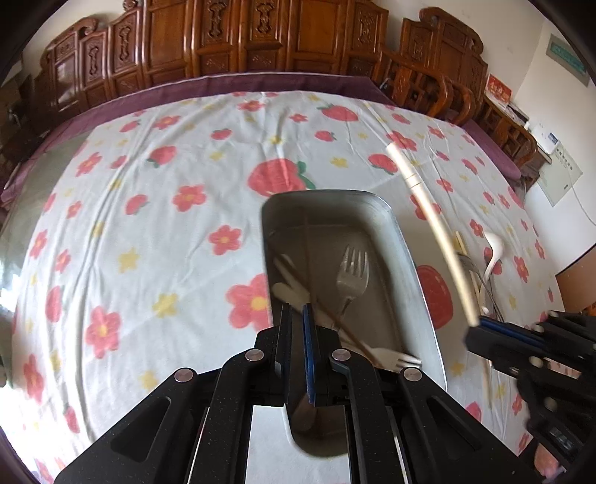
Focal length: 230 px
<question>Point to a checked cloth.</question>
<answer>Not in the image</answer>
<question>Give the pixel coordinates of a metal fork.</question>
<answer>352,272</answer>
